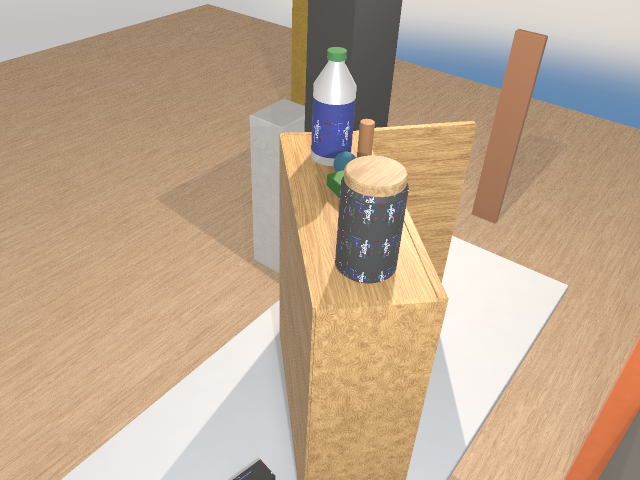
Tell me how far into the scene the jar at pixel (371, 218) sits, measured from the camera. Measure in inches.
27.5 inches

Tell me how far into the scene the bottle at pixel (333, 109) sits, measured from the camera. Measure in inches.
37.1 inches

Tell me how far into the scene the surface at (15, 265) sits, measured from the camera. Measure in inches.
112.6 inches

Tell me how far into the scene the surface at (405, 188) sits, measured from the camera. Measure in inches.
27.8 inches

